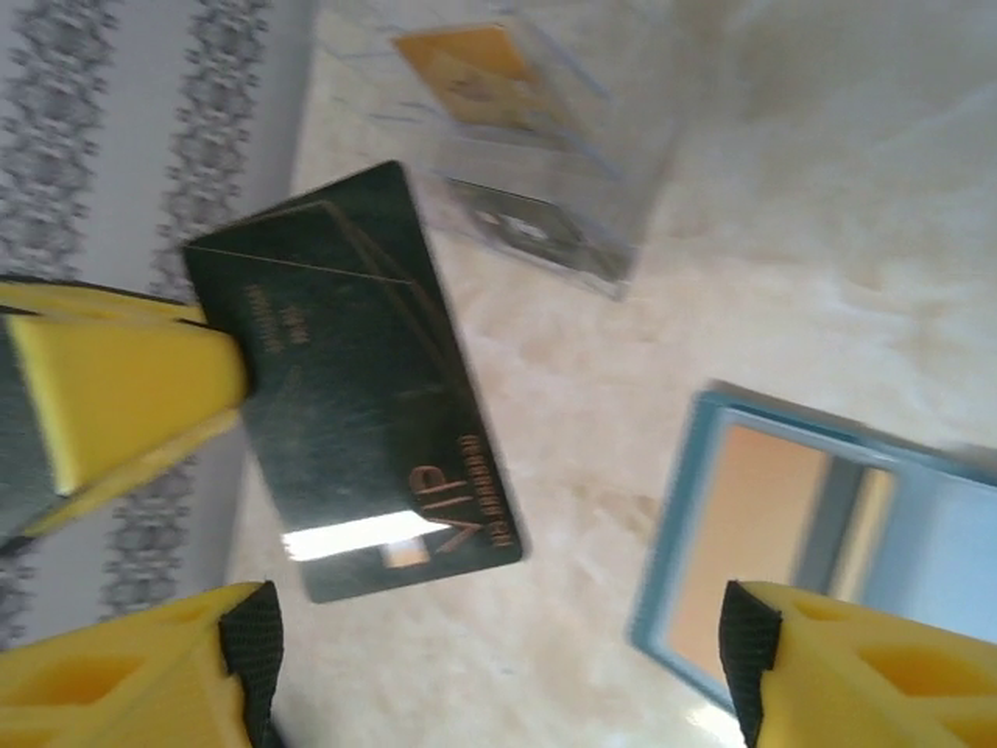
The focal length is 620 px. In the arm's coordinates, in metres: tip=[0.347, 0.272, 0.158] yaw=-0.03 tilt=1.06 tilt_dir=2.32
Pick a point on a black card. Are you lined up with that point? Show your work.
Black card: at (357, 390)
Spot straight below the gripper: (868, 565)
Error right in the picture ≈ -0.039 m
Error up in the picture ≈ 0.040 m
Picture right, in the arm's axes = (cos(yaw), sin(yaw)) = (cos(-0.03), sin(-0.03)) = (1.000, -0.030)
Picture up, in the arm's axes = (-sin(yaw), cos(yaw)) = (0.030, 1.000)
Move = error right · picture right + error up · picture up = -0.039 · (1.000, -0.030) + 0.040 · (0.030, 1.000) = (-0.038, 0.041) m
Target = tip + move = (0.347, 0.272) + (-0.038, 0.041) = (0.309, 0.313) m
Length of the move = √((-0.038)² + 0.041²) = 0.056 m
Lined up (within 0.02 m)? 0.056 ≥ 0.02, so no
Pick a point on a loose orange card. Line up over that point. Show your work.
Loose orange card: at (466, 70)
Spot straight below the gripper: (868, 565)
Error right in the picture ≈ -0.092 m
Error up in the picture ≈ 0.183 m
Picture right, in the arm's axes = (cos(yaw), sin(yaw)) = (cos(-0.03), sin(-0.03)) = (1.000, -0.030)
Picture up, in the arm's axes = (-sin(yaw), cos(yaw)) = (0.030, 1.000)
Move = error right · picture right + error up · picture up = -0.092 · (1.000, -0.030) + 0.183 · (0.030, 1.000) = (-0.087, 0.186) m
Target = tip + move = (0.347, 0.272) + (-0.087, 0.186) = (0.260, 0.458) m
Length of the move = √((-0.087)² + 0.186²) = 0.205 m
Already lined up (within 0.02 m)? 0.205 ≥ 0.02, so no
